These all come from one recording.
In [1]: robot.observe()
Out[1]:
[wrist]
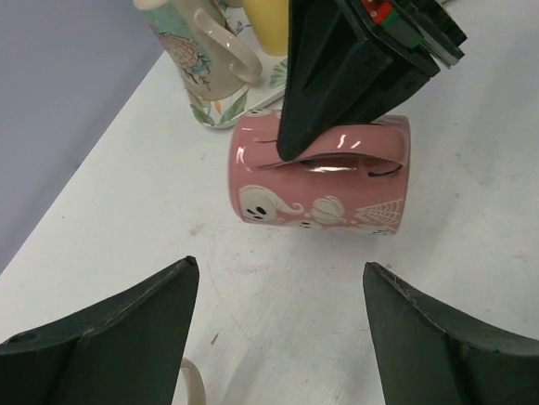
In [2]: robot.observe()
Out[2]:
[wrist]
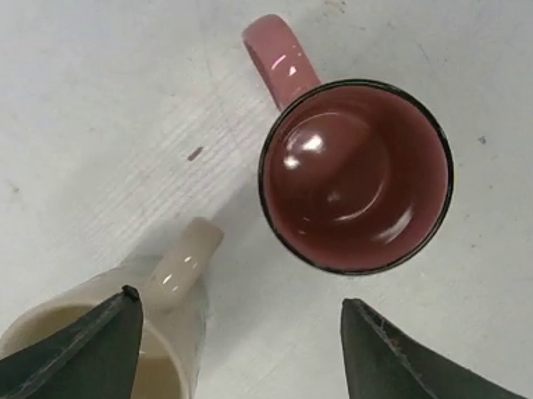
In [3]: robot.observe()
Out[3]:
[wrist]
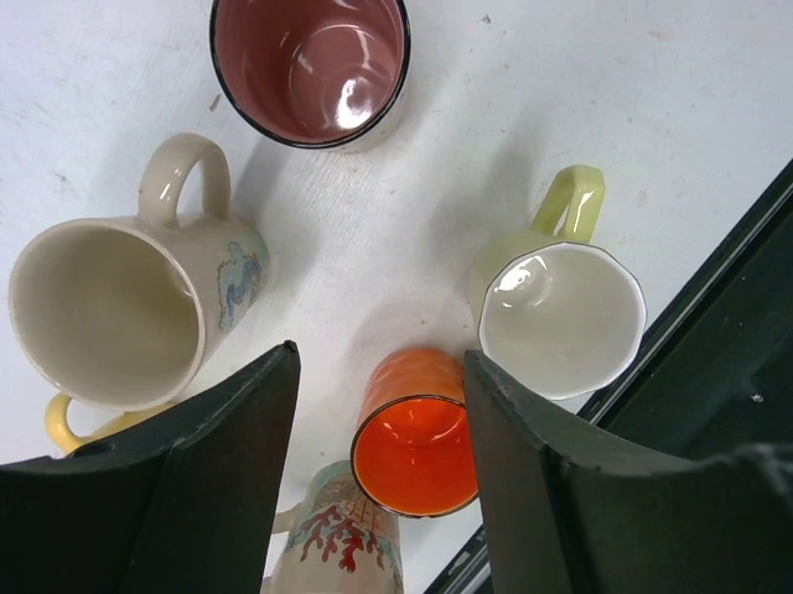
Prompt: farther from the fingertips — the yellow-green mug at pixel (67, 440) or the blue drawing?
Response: the yellow-green mug

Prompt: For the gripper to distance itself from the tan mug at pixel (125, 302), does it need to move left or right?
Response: right

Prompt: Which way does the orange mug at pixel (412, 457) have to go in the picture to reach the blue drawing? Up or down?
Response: up

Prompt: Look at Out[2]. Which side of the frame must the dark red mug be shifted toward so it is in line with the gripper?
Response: left

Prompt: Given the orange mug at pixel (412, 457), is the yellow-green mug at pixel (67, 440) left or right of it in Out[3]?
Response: left

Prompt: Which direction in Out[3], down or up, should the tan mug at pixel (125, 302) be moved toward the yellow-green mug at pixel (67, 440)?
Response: down

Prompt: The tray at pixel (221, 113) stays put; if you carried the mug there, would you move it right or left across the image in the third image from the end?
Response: left

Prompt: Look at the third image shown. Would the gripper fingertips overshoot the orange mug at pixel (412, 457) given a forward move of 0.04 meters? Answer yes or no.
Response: no

